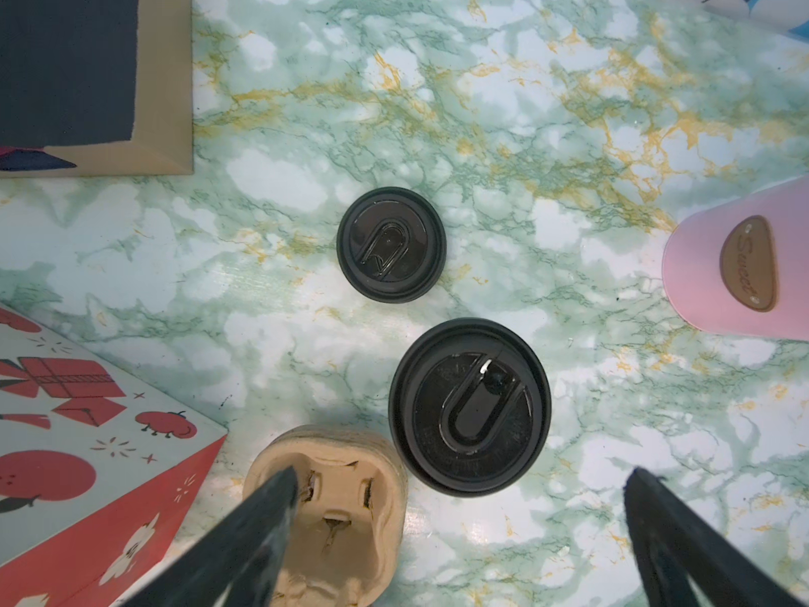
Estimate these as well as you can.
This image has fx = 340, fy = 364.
required jaw opening for the white paper cup (centimetres) = 8.5
estimated depth of the pink holder (centimetres) = 20.1
depth reading for the white paper cup (centimetres) = 17.1
